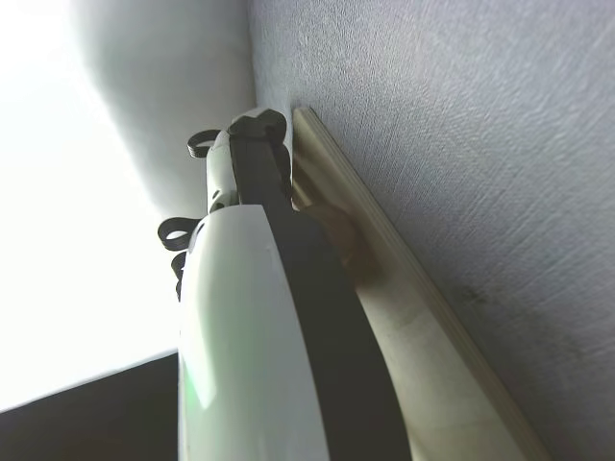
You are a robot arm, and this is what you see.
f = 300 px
Point (540, 238) — depth?

about 2.4 in

Would you say point (480, 167) is behind point (128, 321), depth-wise, from the camera's view?

no

Work out how far point (545, 425) is from the camera's viewpoint.

about 2.9 in

Judging from the image, how far is point (528, 305) from point (128, 321)?

about 18.5 in

Need depth of point (499, 276) from the camera.

about 2.9 in

